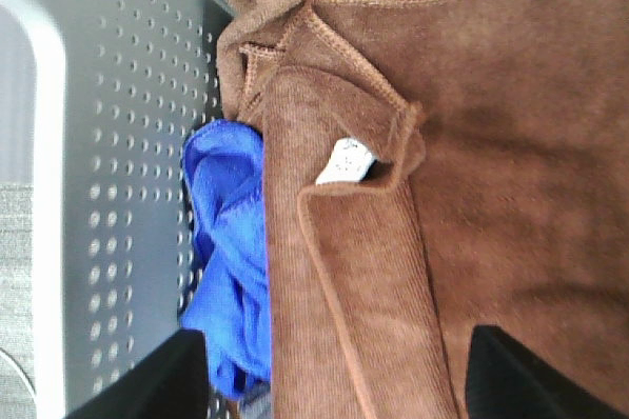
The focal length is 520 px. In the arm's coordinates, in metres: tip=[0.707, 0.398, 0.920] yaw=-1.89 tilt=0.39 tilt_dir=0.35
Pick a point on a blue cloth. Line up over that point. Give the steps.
Blue cloth: pixel (227, 273)
Where the gripper would land: (388, 291)
Gap right in the image ≈ -0.081 m
Gap up in the image ≈ 0.002 m
Image right, in the arm's axes = (cos(yaw), sin(yaw)) = (cos(-1.89), sin(-1.89)) = (-0.314, -0.949)
Image up, in the arm's axes = (-sin(yaw), cos(yaw)) = (0.949, -0.314)
Move = gap right × image right + gap up × image up = -0.081 × (-0.314, -0.949) + 0.002 × (0.949, -0.314) = (0.027, 0.076) m
New position = tip + move = (0.707, 0.398) + (0.027, 0.076) = (0.734, 0.474) m
Length of the move = √(0.027² + 0.076²) = 0.081 m
Already lined up (within 0.02 m)? 0.081 ≥ 0.02, so no
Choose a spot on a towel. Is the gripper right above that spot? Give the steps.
Towel: pixel (421, 210)
Where the gripper would land: (388, 291)
Gap right in the image ≈ 0.012 m
Gap up in the image ≈ 0.034 m
Image right, in the arm's axes = (cos(yaw), sin(yaw)) = (cos(-1.89), sin(-1.89)) = (-0.314, -0.949)
Image up, in the arm's axes = (-sin(yaw), cos(yaw)) = (0.949, -0.314)
Move = gap right × image right + gap up × image up = 0.012 × (-0.314, -0.949) + 0.034 × (0.949, -0.314) = (0.028, -0.022) m
New position = tip + move = (0.707, 0.398) + (0.028, -0.022) = (0.735, 0.376) m
Length of the move = √(0.028² + (-0.022)²) = 0.036 m
Lined up (within 0.02 m)? 0.036 ≥ 0.02, so no
